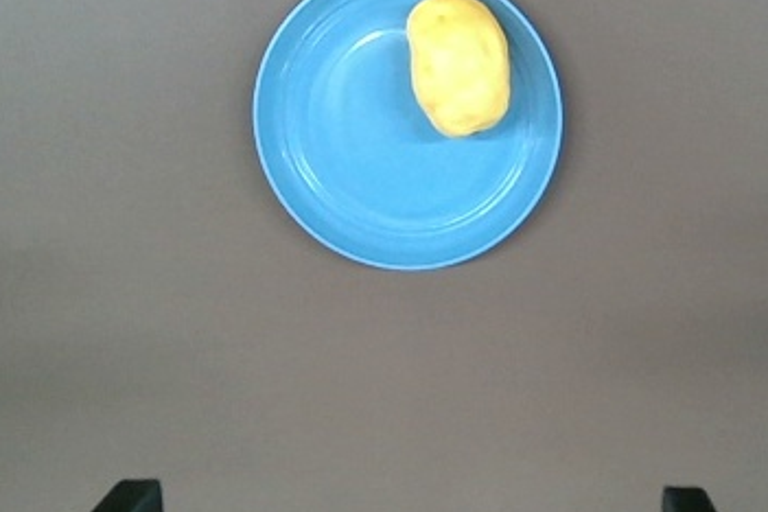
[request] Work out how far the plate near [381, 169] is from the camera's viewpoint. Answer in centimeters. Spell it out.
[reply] fifty-seven centimetres
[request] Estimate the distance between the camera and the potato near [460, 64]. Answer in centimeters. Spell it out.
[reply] fifty-one centimetres
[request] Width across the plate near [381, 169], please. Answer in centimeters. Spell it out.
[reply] twenty centimetres
